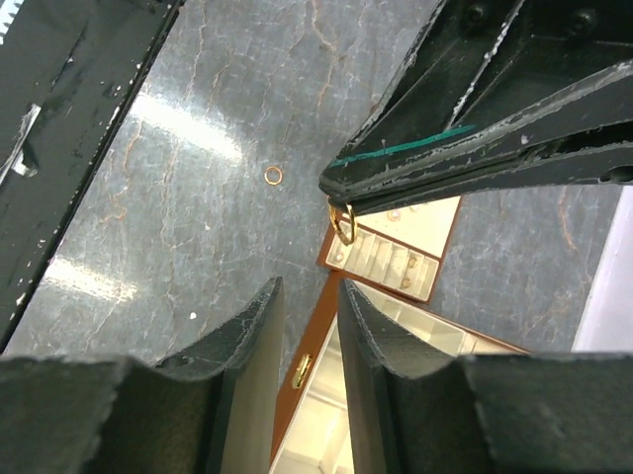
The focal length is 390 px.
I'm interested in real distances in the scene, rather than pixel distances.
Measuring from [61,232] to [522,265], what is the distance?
59.4 cm

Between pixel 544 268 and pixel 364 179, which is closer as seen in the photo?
pixel 364 179

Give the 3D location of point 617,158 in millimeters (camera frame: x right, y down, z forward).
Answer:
(81, -21, 103)

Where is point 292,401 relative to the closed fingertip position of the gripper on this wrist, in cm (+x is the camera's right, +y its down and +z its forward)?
(-2.2, 15.4, 26.3)

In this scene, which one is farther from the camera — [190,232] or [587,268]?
[587,268]

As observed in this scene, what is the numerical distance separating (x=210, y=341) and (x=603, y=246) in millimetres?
726

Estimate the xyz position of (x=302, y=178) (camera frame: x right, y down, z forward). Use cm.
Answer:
(-1.5, -7.2, 46.4)

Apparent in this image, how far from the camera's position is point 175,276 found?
0.420 meters

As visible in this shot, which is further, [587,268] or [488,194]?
[587,268]

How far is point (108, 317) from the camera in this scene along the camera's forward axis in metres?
0.399

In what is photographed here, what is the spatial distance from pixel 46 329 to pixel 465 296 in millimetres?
502

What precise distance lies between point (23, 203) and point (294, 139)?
287 millimetres

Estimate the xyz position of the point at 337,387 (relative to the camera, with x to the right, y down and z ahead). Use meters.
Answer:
(0.028, 0.183, 0.471)

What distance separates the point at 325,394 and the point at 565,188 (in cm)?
47.9

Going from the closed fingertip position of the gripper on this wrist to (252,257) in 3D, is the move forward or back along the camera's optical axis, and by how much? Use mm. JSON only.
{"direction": "forward", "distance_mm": 297}

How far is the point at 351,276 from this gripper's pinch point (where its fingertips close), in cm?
29.4

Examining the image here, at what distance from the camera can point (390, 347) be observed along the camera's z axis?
0.085 m

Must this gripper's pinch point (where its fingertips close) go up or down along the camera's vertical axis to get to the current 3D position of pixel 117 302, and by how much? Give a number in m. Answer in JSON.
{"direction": "down", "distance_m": 0.047}

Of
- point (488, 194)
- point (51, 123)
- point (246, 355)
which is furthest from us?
point (488, 194)

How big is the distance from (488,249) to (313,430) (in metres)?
0.340

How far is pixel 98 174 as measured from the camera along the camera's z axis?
1.299ft

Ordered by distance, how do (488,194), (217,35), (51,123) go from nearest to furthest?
1. (51,123)
2. (217,35)
3. (488,194)

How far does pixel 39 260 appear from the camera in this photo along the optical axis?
379 millimetres

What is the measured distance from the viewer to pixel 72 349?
390 millimetres

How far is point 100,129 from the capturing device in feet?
1.296

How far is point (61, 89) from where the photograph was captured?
38.3cm

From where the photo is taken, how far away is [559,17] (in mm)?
106
